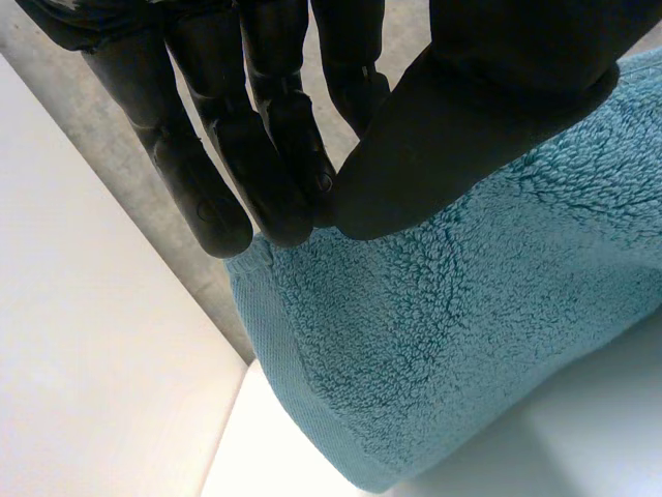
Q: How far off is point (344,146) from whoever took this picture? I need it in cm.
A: around 60.0 cm
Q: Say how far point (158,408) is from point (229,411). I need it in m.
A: around 0.116 m
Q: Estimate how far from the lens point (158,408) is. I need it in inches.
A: around 16.2 in
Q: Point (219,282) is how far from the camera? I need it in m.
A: around 0.631 m
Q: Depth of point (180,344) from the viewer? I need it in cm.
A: around 50.9 cm
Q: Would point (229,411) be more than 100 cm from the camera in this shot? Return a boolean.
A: false
